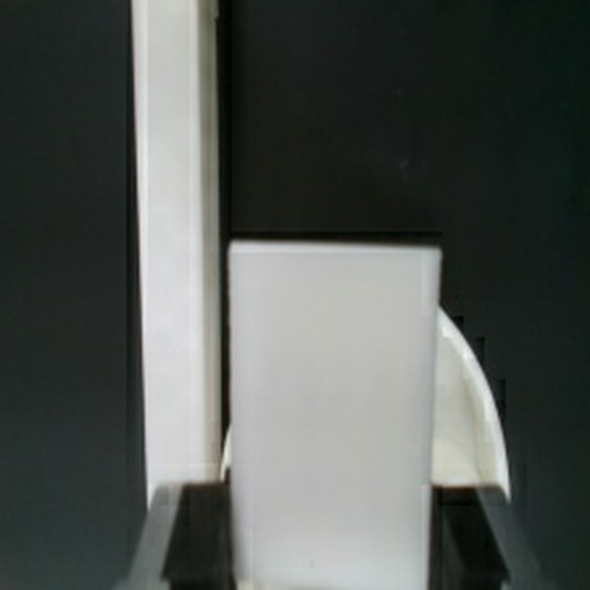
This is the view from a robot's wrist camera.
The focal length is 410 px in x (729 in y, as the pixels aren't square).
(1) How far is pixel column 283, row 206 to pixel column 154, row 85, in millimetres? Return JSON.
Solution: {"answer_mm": 56}
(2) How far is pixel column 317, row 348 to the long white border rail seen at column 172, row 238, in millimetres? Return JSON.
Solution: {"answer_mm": 75}
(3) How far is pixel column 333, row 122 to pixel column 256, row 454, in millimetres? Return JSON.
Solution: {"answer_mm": 102}
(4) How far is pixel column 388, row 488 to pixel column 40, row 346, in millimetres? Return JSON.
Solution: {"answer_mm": 155}
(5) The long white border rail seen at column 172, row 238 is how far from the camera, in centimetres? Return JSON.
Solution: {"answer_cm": 13.7}
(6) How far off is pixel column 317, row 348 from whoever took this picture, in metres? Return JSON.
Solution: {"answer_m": 0.078}
